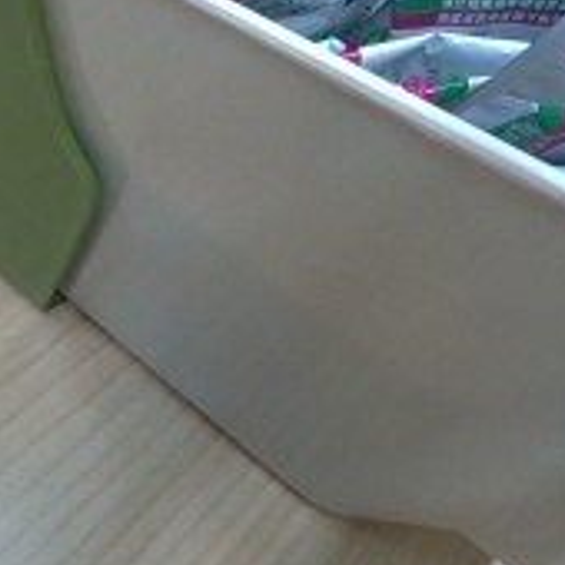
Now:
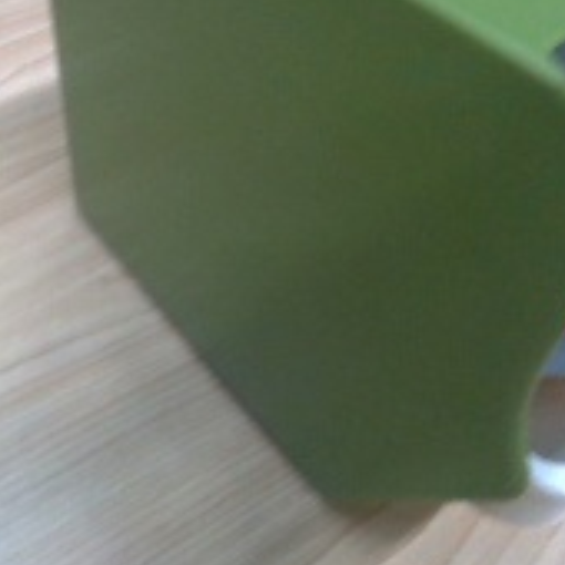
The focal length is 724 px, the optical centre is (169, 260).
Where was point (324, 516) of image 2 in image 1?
[44, 325]
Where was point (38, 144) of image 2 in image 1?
out of view
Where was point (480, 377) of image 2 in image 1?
[26, 97]
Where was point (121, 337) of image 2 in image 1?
out of view
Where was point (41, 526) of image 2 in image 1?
out of view
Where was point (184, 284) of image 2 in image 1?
out of view
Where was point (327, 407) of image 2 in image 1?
out of view
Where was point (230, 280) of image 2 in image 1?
out of view
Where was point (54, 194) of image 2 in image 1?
out of view
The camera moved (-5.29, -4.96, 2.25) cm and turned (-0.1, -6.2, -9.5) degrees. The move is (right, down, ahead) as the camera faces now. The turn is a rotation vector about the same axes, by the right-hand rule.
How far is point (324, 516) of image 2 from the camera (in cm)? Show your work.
In image 1: (44, 325)
Lens distortion: small
Corrected for the turn = (44, 325) rotated by (0.1, 6.2, 9.5) degrees = (114, 308)
Parallax in x = 114 - 324 = -210 px
Pixels from centre = 114 - 169 = -55 px
Depth = (focal length * move right - pixels from centre * move ahead) / parallax = (724 * (-5.29) - (-55) * 2.25) / (-210) = (-3829.96 - (-123.75)) / (-210) = -3706.21 / (-210) = 17.6 cm
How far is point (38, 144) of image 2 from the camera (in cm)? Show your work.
In image 1: out of view, so can't triangulate
Depth by eye ≈ 25.8 cm
